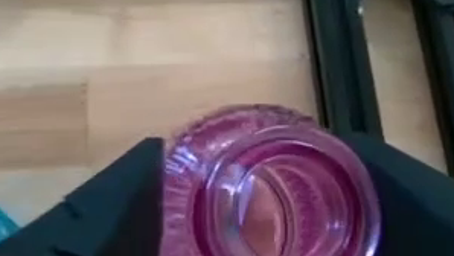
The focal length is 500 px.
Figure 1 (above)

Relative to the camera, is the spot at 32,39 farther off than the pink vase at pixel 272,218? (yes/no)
Yes.
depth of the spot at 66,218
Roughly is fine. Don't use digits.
Seven centimetres.
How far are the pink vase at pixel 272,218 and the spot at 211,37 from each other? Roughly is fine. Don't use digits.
Fourteen centimetres.
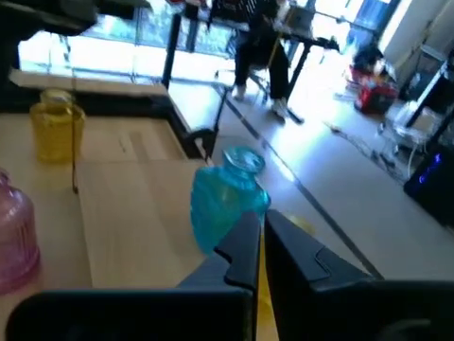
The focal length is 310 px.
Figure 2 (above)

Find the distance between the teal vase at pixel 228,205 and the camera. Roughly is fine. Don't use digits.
Thirty-two centimetres.
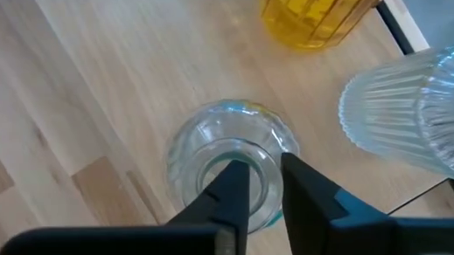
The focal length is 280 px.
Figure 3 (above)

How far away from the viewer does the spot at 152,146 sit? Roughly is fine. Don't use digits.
Twenty centimetres.
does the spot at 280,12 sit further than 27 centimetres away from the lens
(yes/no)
No.
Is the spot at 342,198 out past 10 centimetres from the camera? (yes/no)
No.
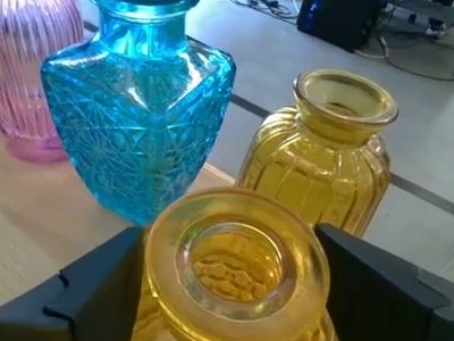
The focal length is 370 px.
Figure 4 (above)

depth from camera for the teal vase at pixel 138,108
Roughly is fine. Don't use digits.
Fourteen centimetres.
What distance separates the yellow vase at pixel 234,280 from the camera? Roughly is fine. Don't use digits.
Nine centimetres.
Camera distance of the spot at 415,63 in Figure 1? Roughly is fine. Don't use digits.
Twenty-two centimetres.
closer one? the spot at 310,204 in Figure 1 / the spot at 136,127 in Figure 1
The spot at 310,204 in Figure 1.
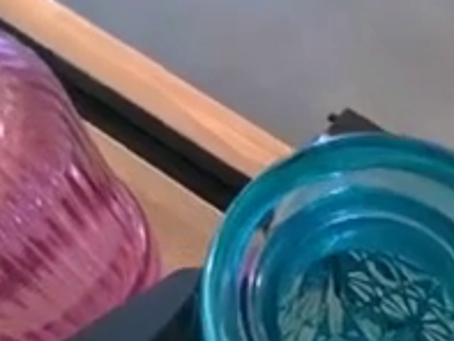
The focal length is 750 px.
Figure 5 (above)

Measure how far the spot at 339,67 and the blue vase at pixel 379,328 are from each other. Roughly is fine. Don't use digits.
One hundred twenty-five centimetres.
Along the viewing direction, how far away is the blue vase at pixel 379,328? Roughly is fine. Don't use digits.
Eleven centimetres.
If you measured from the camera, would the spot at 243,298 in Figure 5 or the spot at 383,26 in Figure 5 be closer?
The spot at 243,298 in Figure 5.
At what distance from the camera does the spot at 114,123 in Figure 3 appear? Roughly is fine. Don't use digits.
Twenty centimetres.
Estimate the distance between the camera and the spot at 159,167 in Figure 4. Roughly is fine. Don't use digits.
Seventeen centimetres.
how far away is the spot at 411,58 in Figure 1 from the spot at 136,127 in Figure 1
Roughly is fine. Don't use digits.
Thirteen centimetres.
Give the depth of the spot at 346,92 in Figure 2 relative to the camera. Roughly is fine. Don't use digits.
Four hundred forty-four centimetres.
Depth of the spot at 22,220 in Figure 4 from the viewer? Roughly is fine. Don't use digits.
Twenty centimetres.
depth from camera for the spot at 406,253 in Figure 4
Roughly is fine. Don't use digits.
One hundred thirty-nine centimetres.
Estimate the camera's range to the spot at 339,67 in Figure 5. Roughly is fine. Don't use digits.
One hundred thirty-three centimetres.
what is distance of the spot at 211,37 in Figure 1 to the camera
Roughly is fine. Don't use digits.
Twenty-two centimetres.
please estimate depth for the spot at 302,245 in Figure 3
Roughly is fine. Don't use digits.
Eight centimetres.
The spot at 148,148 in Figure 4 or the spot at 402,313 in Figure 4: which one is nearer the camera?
The spot at 402,313 in Figure 4.
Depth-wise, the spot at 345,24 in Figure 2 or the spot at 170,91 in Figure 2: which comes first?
The spot at 170,91 in Figure 2.
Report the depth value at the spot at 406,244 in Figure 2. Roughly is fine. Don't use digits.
Two hundred centimetres.
